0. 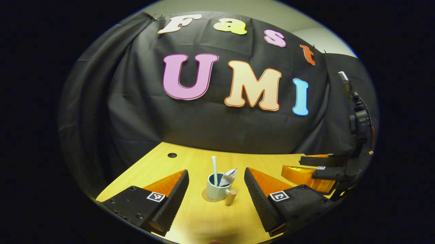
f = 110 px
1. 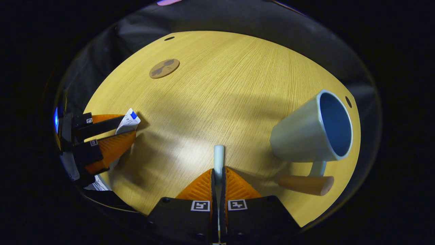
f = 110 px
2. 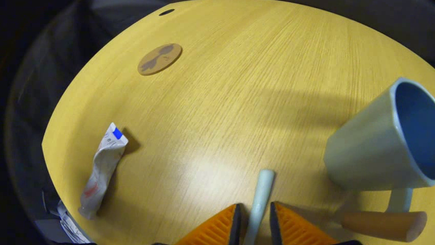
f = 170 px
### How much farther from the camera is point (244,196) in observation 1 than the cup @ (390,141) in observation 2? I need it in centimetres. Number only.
2.7

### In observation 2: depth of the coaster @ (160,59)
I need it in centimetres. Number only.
25.6

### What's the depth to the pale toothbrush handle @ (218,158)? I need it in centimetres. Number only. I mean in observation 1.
14.2

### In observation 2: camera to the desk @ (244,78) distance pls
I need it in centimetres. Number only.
20.1

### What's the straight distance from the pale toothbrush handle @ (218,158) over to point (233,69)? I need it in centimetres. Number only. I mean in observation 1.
20.2

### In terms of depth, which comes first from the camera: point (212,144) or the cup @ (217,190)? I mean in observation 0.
cup @ (217,190)

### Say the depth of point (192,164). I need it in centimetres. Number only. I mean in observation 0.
48.7

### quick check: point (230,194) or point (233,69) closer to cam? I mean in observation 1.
point (230,194)

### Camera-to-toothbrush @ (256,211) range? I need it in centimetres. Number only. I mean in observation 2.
12.5

